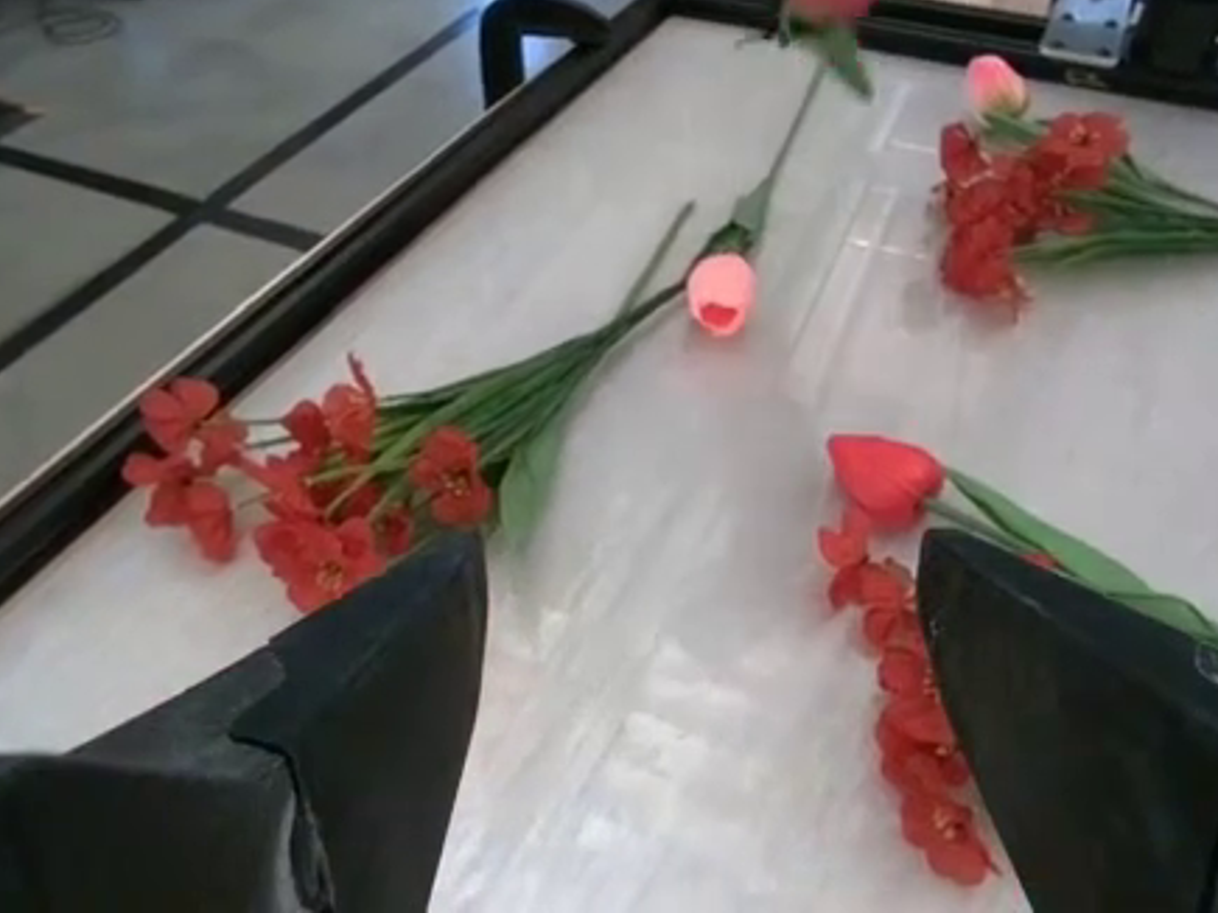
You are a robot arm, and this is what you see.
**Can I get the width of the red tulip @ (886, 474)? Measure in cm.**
approximately 3.8 centimetres

